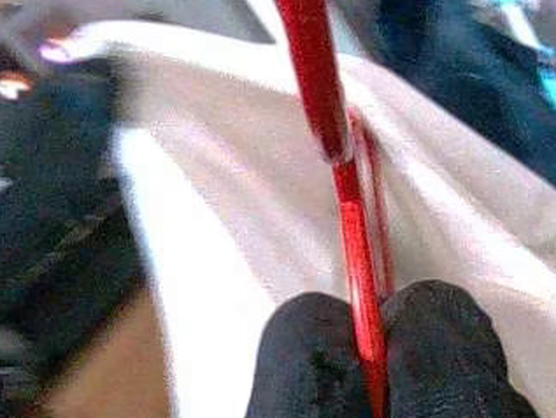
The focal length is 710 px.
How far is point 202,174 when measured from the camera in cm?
15.0

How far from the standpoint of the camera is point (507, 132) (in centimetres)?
60.3

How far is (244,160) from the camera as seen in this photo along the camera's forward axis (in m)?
0.146

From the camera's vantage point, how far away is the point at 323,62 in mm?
71

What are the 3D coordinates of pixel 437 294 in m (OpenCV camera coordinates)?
(0.019, 0.010, 0.085)

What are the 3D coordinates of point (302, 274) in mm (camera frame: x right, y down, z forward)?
(5, 12, 132)

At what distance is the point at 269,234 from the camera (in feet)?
0.455

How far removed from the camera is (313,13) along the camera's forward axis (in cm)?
6.7

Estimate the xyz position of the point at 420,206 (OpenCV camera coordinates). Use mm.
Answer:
(27, 0, 132)

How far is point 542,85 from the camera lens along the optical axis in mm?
598

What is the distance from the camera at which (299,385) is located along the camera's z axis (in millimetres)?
69

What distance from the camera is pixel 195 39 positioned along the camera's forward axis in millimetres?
158
